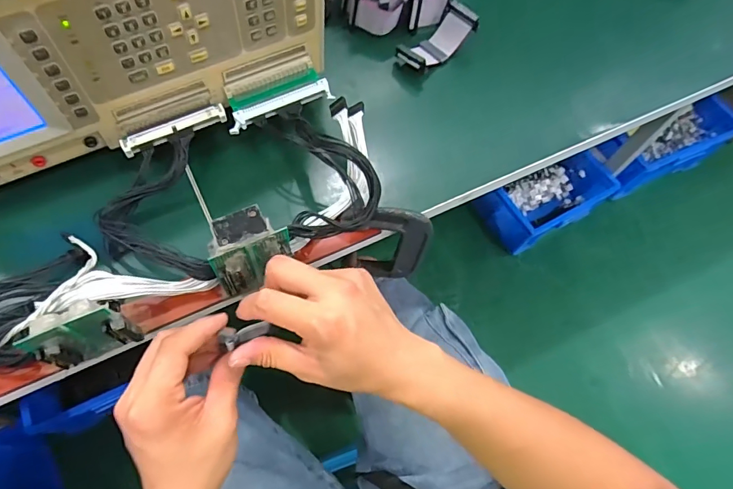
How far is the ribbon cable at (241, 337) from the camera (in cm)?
32.5
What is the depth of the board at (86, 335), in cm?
33.6
